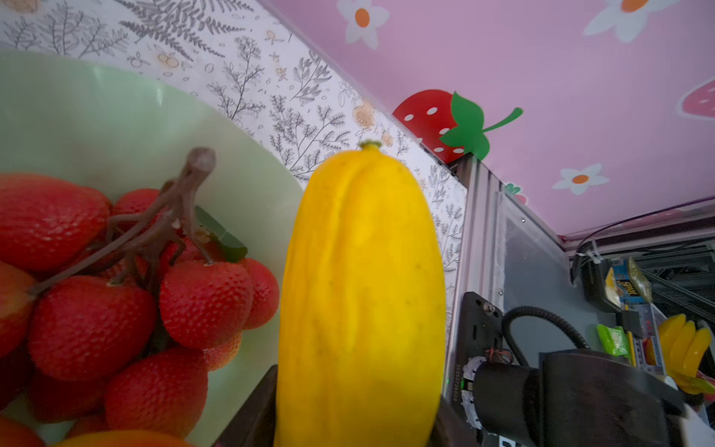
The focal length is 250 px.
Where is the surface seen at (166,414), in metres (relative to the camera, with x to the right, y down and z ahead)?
(-0.075, 0.070, 0.102)

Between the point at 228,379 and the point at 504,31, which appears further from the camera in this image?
the point at 504,31

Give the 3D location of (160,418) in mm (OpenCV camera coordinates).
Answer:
(-76, 70, 101)

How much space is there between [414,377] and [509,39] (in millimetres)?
335

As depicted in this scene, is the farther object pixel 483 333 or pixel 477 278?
pixel 477 278

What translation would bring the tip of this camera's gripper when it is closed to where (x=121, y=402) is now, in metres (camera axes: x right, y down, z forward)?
(-0.089, 0.012, 0.005)

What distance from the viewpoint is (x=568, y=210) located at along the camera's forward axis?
42.3 centimetres

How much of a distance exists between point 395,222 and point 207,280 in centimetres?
8.6

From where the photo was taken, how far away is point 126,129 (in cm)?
13.0

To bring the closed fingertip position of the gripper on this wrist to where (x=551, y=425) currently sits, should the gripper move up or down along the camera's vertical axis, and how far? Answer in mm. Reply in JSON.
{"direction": "down", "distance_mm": 89}

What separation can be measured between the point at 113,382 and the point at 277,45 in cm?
28.9

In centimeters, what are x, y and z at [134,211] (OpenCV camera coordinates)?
(-10.3, -1.0, 12.0)

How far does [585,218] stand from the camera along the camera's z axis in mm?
425

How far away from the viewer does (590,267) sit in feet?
1.545

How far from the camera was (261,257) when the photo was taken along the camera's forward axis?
151mm

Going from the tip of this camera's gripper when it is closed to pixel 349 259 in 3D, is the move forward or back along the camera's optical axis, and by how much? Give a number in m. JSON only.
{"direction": "back", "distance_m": 0.030}

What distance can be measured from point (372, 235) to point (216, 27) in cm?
27.3

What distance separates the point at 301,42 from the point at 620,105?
0.365 metres

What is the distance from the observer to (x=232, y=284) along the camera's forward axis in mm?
111

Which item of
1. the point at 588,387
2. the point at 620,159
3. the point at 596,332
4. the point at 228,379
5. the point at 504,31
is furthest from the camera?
the point at 596,332

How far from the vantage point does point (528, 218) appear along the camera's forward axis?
435 mm

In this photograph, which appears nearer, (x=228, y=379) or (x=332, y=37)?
(x=228, y=379)

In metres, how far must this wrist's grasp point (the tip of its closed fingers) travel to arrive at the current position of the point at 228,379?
0.100

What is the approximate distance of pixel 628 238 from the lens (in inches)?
16.00

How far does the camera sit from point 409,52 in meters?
0.298

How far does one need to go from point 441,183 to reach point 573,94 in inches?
6.52

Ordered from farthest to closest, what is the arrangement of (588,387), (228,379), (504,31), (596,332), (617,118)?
1. (596,332)
2. (617,118)
3. (504,31)
4. (588,387)
5. (228,379)
